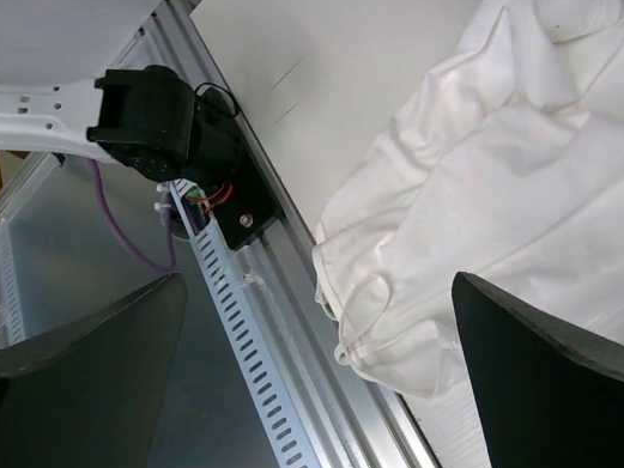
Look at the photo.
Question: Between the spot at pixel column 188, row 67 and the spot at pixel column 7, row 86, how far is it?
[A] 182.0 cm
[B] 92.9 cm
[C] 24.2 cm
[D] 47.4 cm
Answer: [C] 24.2 cm

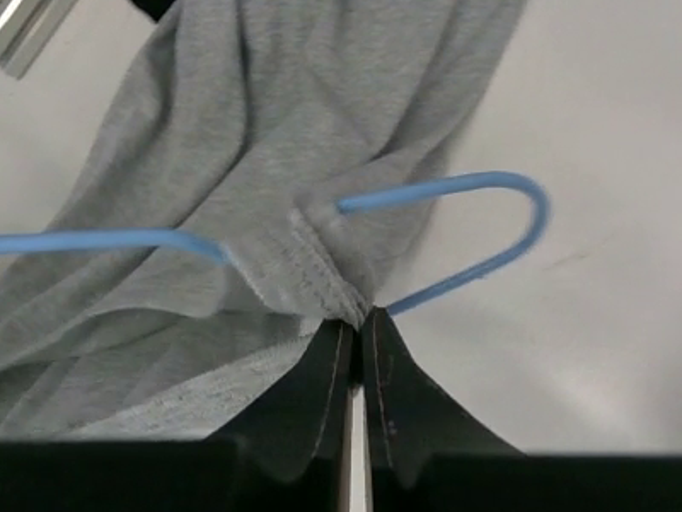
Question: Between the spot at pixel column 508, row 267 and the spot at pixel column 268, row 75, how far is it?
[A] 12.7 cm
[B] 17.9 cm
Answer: [B] 17.9 cm

